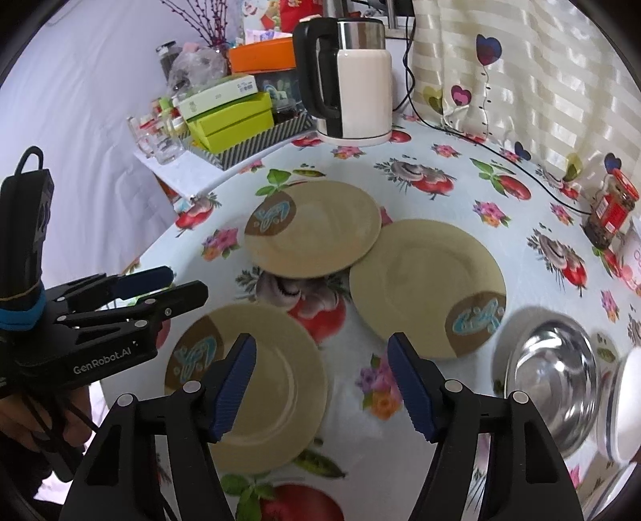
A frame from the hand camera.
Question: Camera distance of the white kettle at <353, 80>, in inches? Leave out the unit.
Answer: 11.5

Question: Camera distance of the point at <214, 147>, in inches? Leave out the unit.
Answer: 15.6

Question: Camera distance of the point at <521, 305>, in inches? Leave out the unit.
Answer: 7.3

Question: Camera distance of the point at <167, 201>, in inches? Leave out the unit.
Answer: 37.0

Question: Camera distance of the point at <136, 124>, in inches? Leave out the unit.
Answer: 23.9

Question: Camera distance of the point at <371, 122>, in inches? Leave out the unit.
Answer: 13.9

